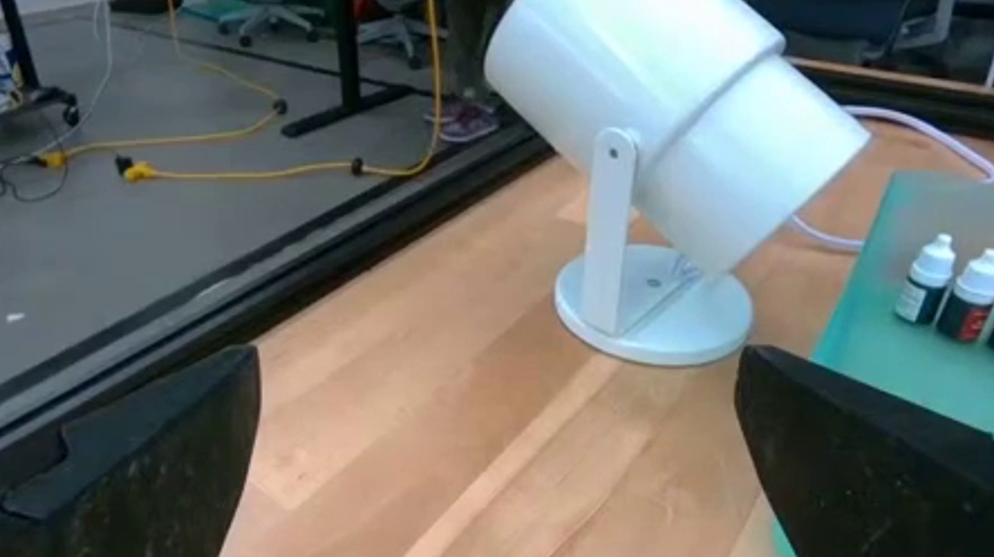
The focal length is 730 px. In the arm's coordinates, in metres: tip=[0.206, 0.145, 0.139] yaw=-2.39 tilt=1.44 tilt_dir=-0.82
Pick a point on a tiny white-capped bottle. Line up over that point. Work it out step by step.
Tiny white-capped bottle: at (927, 282)
Spot straight below the gripper: below the picture
Offset right in the picture ~ 0.248 m
Offset up in the picture ~ 0.240 m
Picture right, in the arm's axes = (cos(yaw), sin(yaw)) = (cos(-2.39), sin(-2.39)) = (-0.731, -0.683)
Picture up, in the arm's axes = (-sin(yaw), cos(yaw)) = (0.683, -0.731)
Move = offset right * picture right + offset up * picture up = 0.248 * (-0.731, -0.683) + 0.240 * (0.683, -0.731) = (-0.017, -0.345) m
New position = tip + move = (0.206, 0.145) + (-0.017, -0.345) = (0.189, -0.200) m
Distance to move = sqrt((-0.017)**2 + (-0.345)**2) = 0.345 m
Lined up before moving (within 0.02 m)? 0.345 >= 0.02, so no
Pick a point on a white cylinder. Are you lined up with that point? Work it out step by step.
White cylinder: at (627, 48)
Spot straight below the gripper: below the picture
Offset right in the picture ~ 0.068 m
Offset up in the picture ~ 0.220 m
Picture right, in the arm's axes = (cos(yaw), sin(yaw)) = (cos(-2.39), sin(-2.39)) = (-0.731, -0.683)
Picture up, in the arm's axes = (-sin(yaw), cos(yaw)) = (0.683, -0.731)
Move = offset right * picture right + offset up * picture up = 0.068 * (-0.731, -0.683) + 0.220 * (0.683, -0.731) = (0.101, -0.207) m
New position = tip + move = (0.206, 0.145) + (0.101, -0.207) = (0.307, -0.062) m
Distance to move = sqrt(0.101**2 + (-0.207)**2) = 0.230 m
Lined up (within 0.02 m)? 0.230 >= 0.02, so no
